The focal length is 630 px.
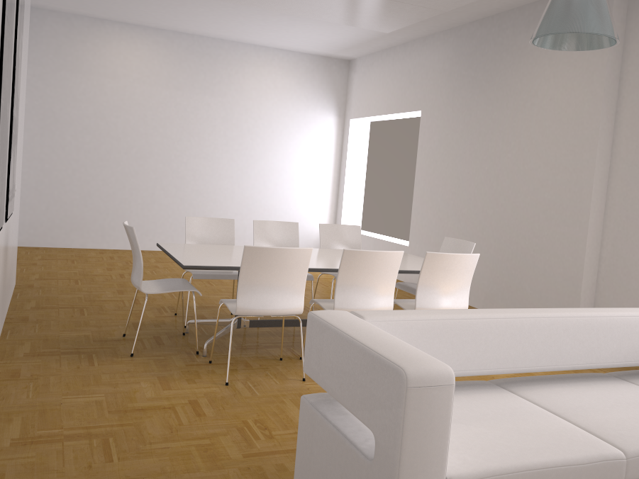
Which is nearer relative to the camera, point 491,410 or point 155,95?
point 491,410

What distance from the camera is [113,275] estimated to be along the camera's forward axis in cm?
769

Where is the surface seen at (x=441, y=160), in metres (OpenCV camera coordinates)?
(1.62, -1.05, 8.30)

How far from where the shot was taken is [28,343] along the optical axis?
467 centimetres

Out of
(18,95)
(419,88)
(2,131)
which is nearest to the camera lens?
(2,131)

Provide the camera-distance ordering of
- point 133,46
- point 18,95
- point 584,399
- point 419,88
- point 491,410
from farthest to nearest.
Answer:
1. point 133,46
2. point 419,88
3. point 18,95
4. point 584,399
5. point 491,410

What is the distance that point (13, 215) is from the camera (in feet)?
18.5

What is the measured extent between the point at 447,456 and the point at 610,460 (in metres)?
0.69

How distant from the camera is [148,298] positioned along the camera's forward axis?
6.53m

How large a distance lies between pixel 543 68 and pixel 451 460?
18.2ft

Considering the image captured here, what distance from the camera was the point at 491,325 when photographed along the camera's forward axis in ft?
9.10

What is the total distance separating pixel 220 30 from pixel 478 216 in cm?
491

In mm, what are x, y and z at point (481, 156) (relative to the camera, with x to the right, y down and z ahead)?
(1948, -1005, 7536)

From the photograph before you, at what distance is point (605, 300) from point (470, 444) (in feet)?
14.5

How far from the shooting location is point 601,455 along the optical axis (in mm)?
2220

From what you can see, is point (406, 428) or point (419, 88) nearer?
point (406, 428)

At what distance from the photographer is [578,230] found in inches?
241

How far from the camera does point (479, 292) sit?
7496 mm

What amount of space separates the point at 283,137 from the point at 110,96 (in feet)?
9.41

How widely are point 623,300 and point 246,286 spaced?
3.72 meters

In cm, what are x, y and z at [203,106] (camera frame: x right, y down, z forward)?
(-189, -216, 1014)

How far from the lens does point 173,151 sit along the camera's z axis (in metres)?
10.1

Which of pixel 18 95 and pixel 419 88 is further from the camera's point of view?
pixel 419 88
